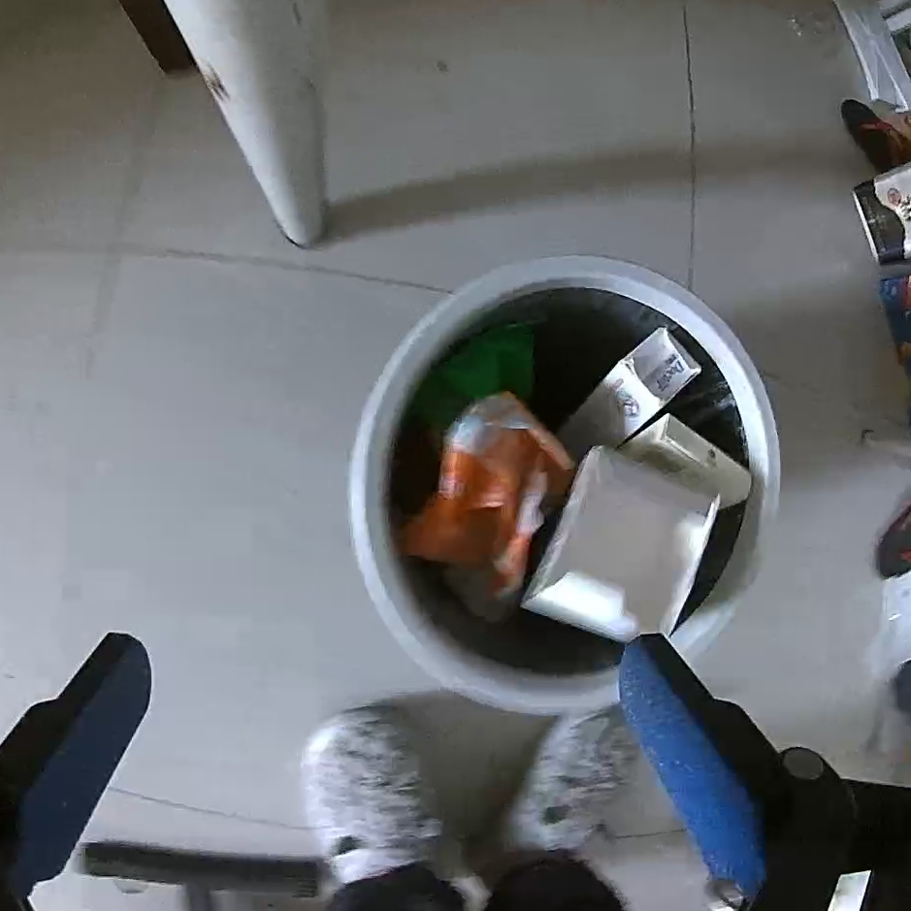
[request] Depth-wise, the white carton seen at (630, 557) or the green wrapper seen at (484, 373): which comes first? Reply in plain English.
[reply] Comparing the white carton seen at (630, 557) with the green wrapper seen at (484, 373), the nearer to the camera is the white carton.
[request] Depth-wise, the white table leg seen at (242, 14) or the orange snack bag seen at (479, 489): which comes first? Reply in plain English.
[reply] Comparing the white table leg seen at (242, 14) with the orange snack bag seen at (479, 489), the nearer to the camera is the white table leg.
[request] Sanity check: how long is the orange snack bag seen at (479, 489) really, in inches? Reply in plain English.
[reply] Taking its longest dimension, the orange snack bag seen at (479, 489) measures about 3.9 inches.
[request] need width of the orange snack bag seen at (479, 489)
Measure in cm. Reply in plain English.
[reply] Side to side, the width of the orange snack bag seen at (479, 489) is about 6.6 centimetres.
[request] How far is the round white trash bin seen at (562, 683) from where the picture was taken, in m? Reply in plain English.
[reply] From the lens, the round white trash bin seen at (562, 683) is about 0.315 metres away.
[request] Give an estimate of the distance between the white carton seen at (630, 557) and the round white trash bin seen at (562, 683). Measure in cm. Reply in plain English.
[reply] A straight line from the white carton seen at (630, 557) to the round white trash bin seen at (562, 683) would be 8.3 centimetres long.
